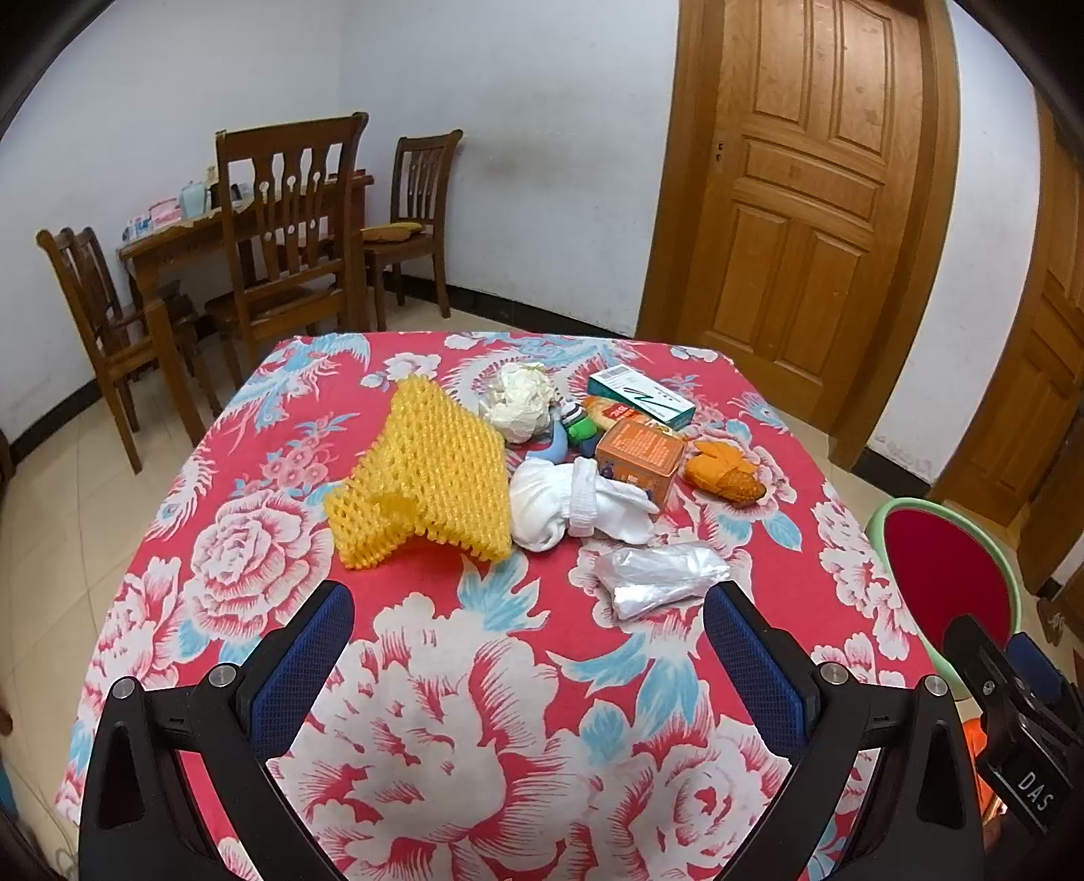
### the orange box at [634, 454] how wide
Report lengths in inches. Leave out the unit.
2.0

